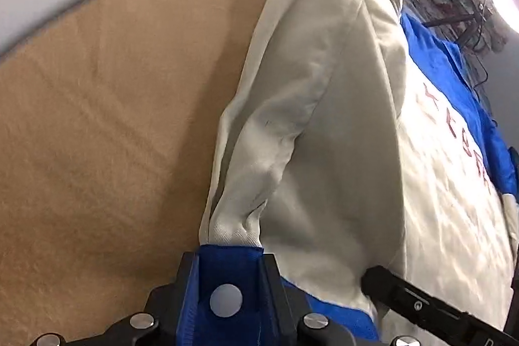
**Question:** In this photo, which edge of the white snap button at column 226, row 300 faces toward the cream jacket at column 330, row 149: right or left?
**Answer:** Right.

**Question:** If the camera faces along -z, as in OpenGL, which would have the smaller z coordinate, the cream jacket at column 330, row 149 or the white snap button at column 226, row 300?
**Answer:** The cream jacket.

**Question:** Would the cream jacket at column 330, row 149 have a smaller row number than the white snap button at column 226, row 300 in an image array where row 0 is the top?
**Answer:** Yes.

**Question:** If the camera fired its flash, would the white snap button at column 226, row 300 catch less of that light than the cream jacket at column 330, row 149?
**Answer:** No.

